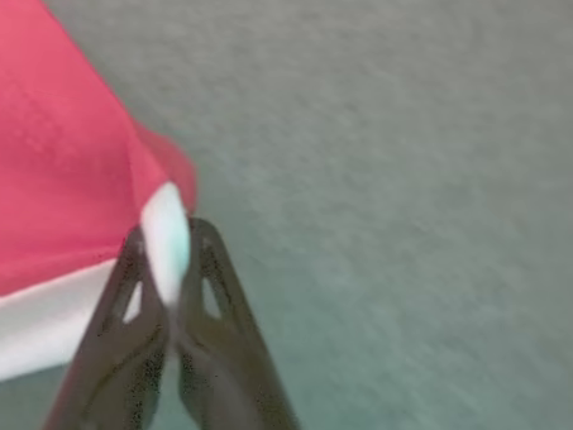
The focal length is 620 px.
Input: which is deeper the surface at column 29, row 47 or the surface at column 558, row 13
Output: The surface at column 558, row 13, it's more distant.
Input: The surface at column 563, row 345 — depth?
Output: Somewhere near 17.0 cm.
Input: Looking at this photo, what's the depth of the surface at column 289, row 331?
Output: 15.9 cm from the camera.
